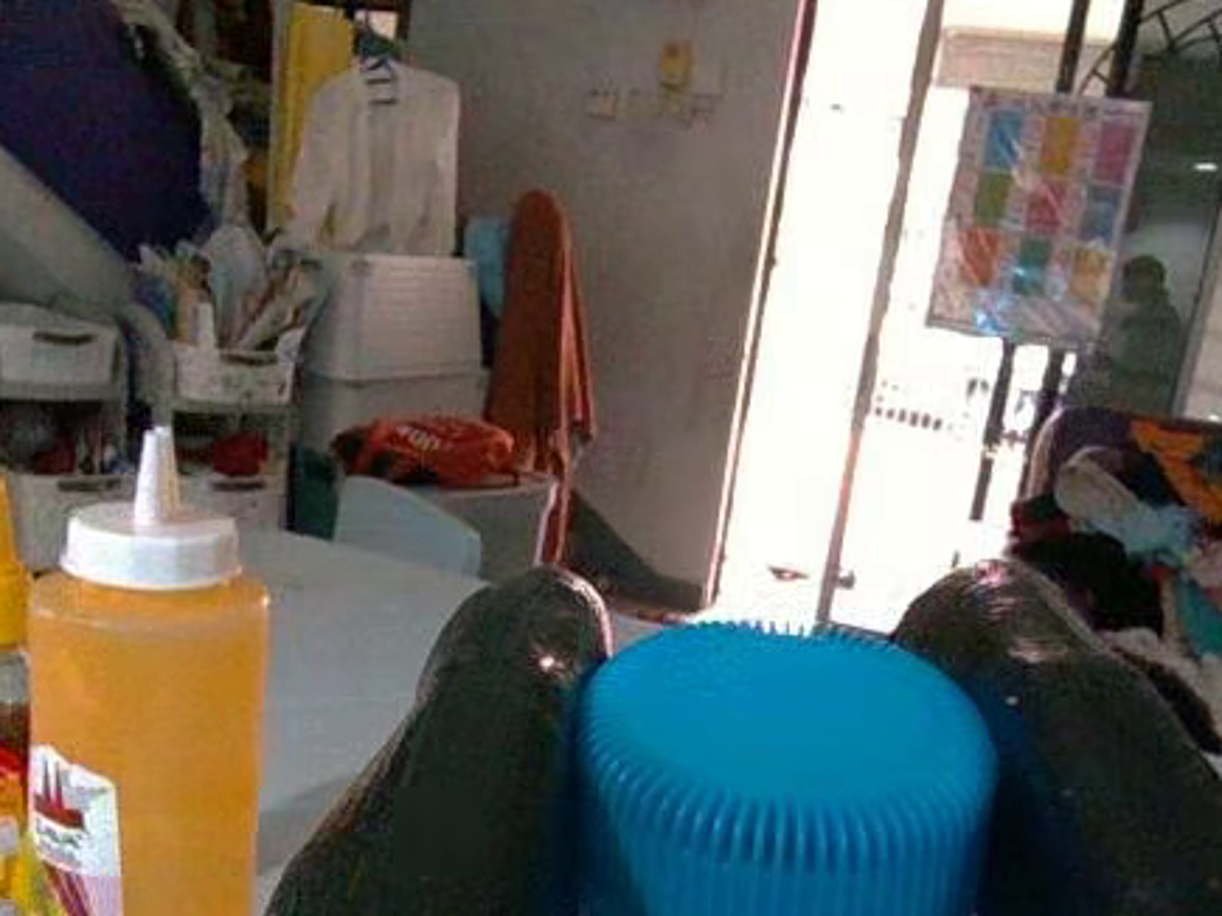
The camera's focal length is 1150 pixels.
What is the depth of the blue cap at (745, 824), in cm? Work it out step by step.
Physical size ≈ 2.4 cm
Endpoints: (584, 808), (981, 849)
Apparent size = √((981 - 584)² + (849 - 808)²) = 399 px
Depth = focal length · physical size / apparent size = 1150 · 2.4 / 399 = 6.9 cm
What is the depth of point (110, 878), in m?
0.253
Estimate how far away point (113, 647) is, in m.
0.243
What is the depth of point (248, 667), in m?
0.259
